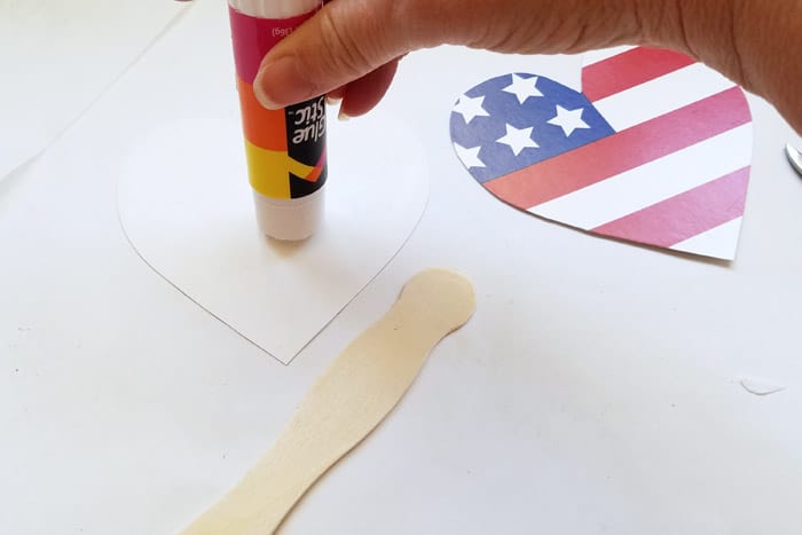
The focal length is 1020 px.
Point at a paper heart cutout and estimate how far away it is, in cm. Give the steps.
Location: (228, 241)
Opposite edges: (120, 220), (416, 225)
Span in pixels = sqrt((416 - 120)^2 + (225 - 220)^2) = 296 px
Actual span: about 11.5 cm
Distance from the camera = focal length * actual span / span in pixels = 1020 * 11.5 / 296 = 39.6 cm
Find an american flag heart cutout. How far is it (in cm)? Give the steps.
Location: (618, 148)
Opposite edges: (450, 123), (748, 168)
Span in pixels = sqrt((748 - 450)^2 + (168 - 123)^2) = 301 px
Actual span: about 12.7 cm
Distance from the camera = focal length * actual span / span in pixels = 1020 * 12.7 / 301 = 43.0 cm
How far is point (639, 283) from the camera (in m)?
0.390
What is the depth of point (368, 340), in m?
0.366
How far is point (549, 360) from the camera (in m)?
0.369
